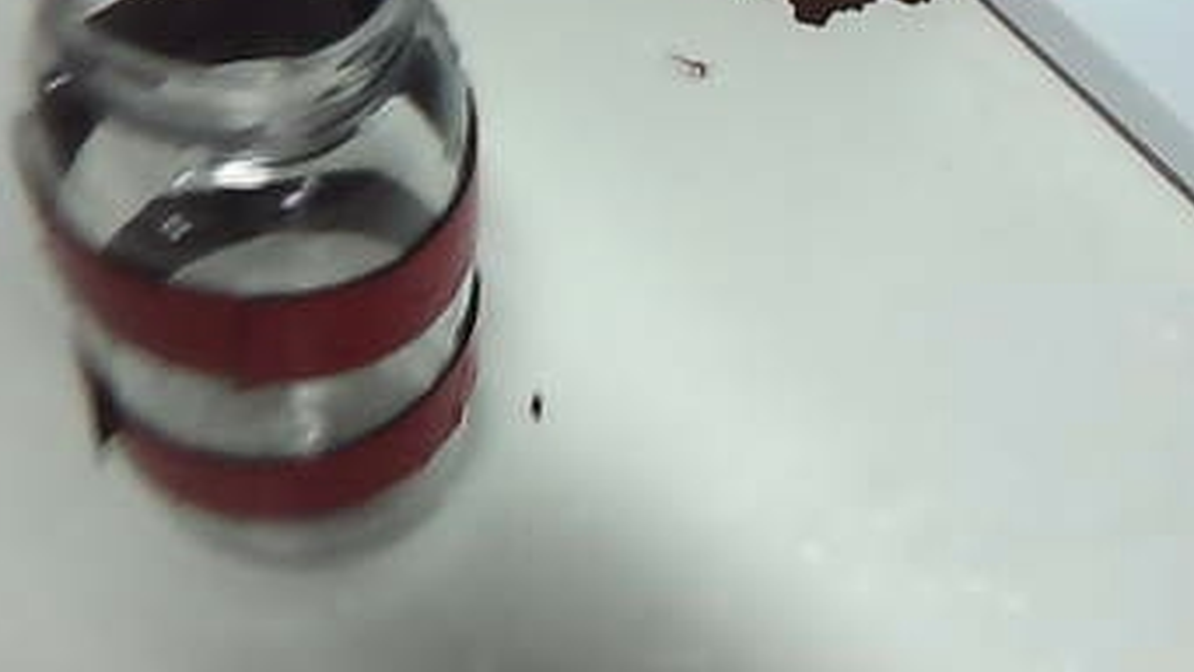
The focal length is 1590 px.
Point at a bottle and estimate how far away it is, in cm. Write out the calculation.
Pixel: (246, 134)
Endpoints: (49, 245), (475, 118)
Size in pixels = √((475 − 49)² + (245 − 118)²) = 445 px
Physical size ≈ 5.9 cm
Depth = focal length × physical size ÷ size in pixels = 1590 × 5.9 ÷ 445 = 21.1 cm
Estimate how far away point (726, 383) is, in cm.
32.6
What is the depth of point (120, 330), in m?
0.223
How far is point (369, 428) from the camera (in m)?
0.250
